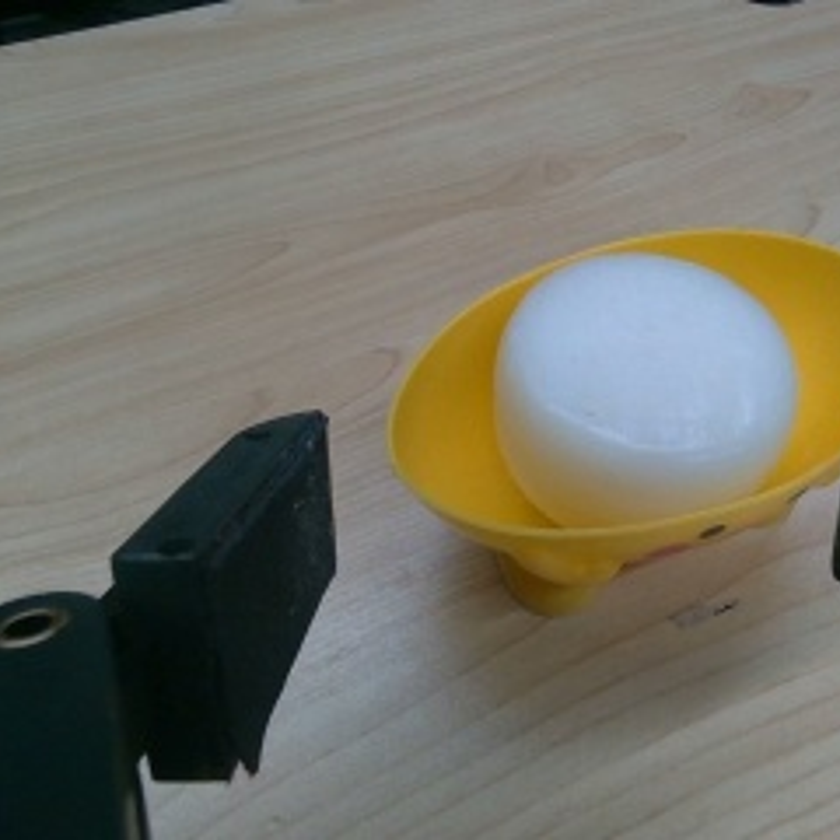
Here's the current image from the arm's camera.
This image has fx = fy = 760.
Exceeds 2.8 centimeters in width: the white ball?
yes
Which of these is closer to the viewer: the yellow bowl or the white ball?
the white ball
